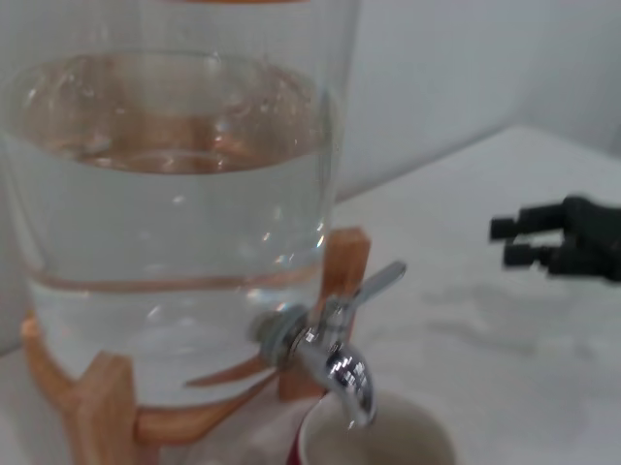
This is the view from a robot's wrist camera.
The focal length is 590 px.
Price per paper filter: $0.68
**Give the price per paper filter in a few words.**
$0.68

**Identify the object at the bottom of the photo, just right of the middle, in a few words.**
a cup

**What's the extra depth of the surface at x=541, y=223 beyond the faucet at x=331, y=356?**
About 7.0 inches.

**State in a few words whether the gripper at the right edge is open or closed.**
slightly open

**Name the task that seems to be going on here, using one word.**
pouring

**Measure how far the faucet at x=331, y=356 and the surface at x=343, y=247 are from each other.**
About 3.4 inches.

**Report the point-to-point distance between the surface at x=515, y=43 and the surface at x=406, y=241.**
About 13.2 inches.

